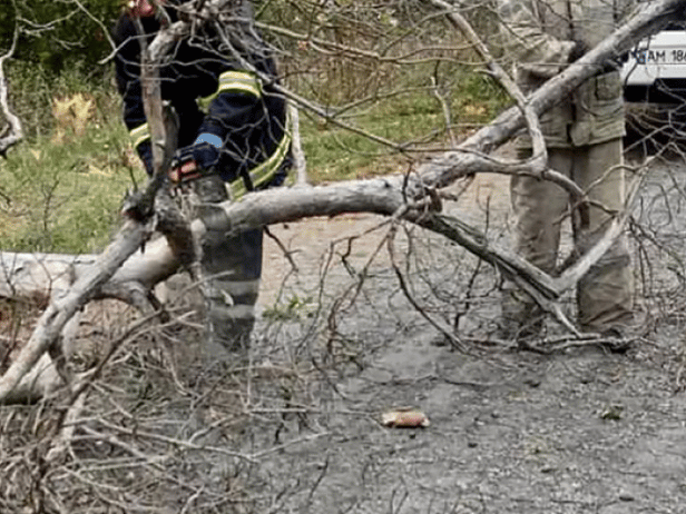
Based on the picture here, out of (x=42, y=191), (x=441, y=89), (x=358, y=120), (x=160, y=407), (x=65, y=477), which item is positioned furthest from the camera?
(x=358, y=120)

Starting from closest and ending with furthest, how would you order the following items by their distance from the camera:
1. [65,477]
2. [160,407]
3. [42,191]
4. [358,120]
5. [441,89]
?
[65,477], [160,407], [441,89], [42,191], [358,120]

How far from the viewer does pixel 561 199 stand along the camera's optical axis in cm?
586

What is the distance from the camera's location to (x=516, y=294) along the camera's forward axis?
570 centimetres

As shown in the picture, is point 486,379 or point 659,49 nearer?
point 486,379

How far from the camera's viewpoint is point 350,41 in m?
6.04

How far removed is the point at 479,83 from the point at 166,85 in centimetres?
653

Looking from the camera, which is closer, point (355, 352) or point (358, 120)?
point (355, 352)

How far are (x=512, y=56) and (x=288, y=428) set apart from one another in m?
1.89

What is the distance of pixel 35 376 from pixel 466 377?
191 cm

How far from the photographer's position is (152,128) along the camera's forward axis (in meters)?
4.66

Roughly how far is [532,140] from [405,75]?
2.50 m

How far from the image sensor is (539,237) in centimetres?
591

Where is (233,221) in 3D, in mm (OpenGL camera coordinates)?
(-384, 123, -4859)

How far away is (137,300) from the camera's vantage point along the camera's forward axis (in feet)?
15.2

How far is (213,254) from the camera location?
5.22m

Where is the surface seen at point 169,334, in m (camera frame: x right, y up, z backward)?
(-0.54, -0.24, -4.31)

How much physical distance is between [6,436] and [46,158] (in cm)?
612

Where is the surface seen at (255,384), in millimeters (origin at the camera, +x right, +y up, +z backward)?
(-311, -454, -4917)

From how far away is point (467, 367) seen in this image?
18.3 ft

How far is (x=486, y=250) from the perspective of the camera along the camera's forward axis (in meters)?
5.31

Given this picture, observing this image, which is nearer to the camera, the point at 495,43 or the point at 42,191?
the point at 495,43

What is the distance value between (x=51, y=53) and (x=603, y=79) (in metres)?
7.75
